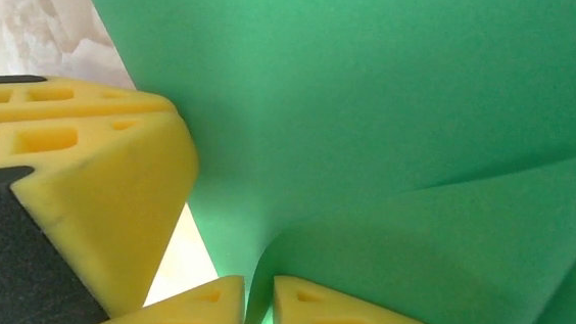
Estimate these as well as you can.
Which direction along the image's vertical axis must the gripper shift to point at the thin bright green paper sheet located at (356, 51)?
Up.

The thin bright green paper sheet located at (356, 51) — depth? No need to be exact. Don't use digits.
Six centimetres.

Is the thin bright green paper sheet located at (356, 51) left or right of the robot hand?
Right.

